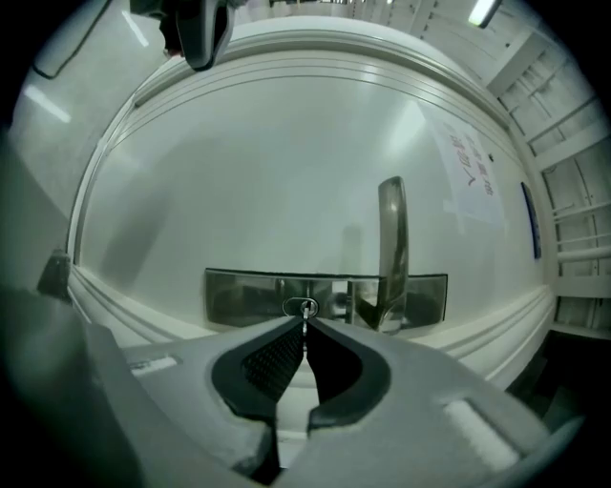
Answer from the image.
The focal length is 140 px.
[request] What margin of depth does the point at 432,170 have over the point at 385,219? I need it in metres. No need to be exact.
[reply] Approximately 0.07 m.
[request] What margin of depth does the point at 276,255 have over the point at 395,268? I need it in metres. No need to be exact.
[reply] Approximately 0.07 m.
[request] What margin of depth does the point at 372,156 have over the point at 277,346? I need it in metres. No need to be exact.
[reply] Approximately 0.11 m.
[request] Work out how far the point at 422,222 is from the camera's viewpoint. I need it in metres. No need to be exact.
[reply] Approximately 0.17 m.
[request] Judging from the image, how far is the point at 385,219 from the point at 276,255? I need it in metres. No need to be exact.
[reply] Approximately 0.12 m.
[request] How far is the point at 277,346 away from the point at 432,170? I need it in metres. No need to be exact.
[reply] Approximately 0.31 m.
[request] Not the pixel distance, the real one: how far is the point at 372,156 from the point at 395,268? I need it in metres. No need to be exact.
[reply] Approximately 0.17 m.
